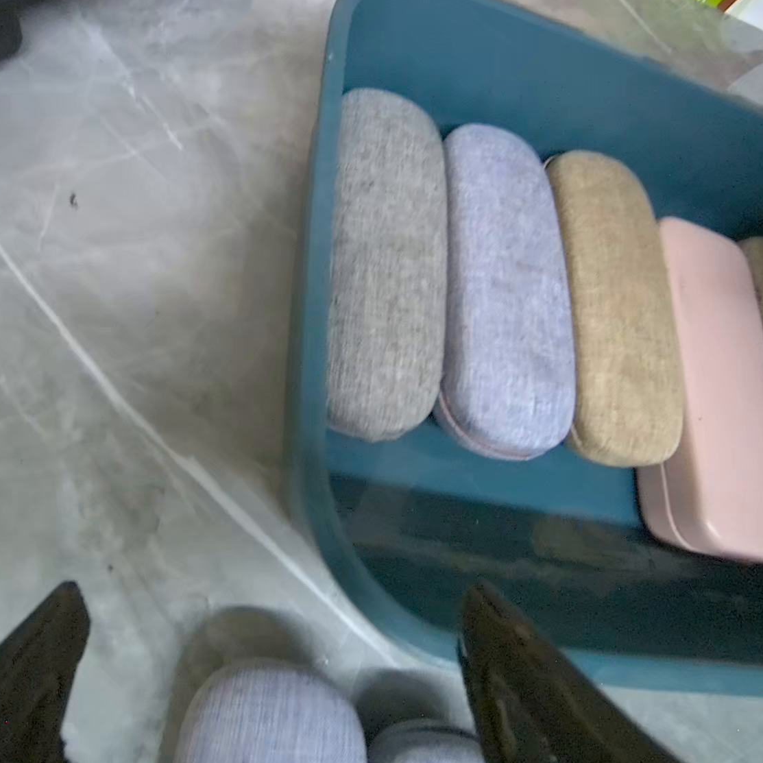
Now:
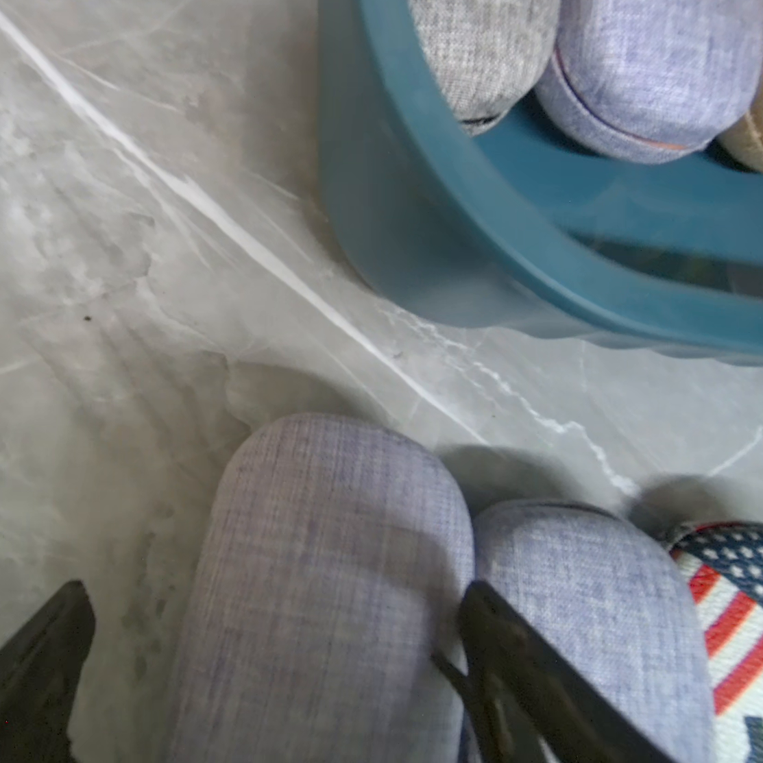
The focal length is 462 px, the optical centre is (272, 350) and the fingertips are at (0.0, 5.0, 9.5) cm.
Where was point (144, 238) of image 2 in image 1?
[156, 503]
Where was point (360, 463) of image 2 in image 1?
[278, 706]
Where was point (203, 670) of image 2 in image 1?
out of view
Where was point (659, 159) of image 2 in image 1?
[514, 460]
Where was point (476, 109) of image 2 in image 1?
[386, 436]
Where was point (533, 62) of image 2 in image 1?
[423, 409]
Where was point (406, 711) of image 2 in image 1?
out of view
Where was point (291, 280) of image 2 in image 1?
[259, 535]
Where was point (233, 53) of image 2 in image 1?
[229, 363]
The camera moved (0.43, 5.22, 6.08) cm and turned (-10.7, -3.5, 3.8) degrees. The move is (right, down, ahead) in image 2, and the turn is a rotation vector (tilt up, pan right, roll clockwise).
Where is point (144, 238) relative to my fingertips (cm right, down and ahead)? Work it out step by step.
In image 1: (156, 503)
Lens distortion: small, but non-square pixels can throw off triangulation
Estimated depth ≈ 12.6 cm
Right of the camera ≈ -3.5 cm
Down from the camera ≈ -2.8 cm
Offset = (right, down, depth) - fingertips = (-3.5, -2.8, 12.6) - (0.0, 5.0, 9.5) = (-3.5, -7.8, 3.1) cm
Would closing now pinch that exact spot? no
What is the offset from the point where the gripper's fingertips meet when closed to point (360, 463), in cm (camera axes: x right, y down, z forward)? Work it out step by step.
In image 1: (278, 706)
Lens distortion: small, but non-square pixels can throw off triangulation
Estimated depth ≈ 10.0 cm
Right of the camera = (x - centre x) × depth / focal length = (360 - 272) × 10.0 / 462 = 1.9 cm
Down from the camera = (y - centre y) × depth / focal length = (463 - 350) × 10.0 / 462 = 2.4 cm
Offset = (right, down, depth) - fingertips = (1.9, 2.4, 10.0) - (0.0, 5.0, 9.5) = (1.9, -2.6, 0.5) cm
Would closing now pinch that exact spot? no
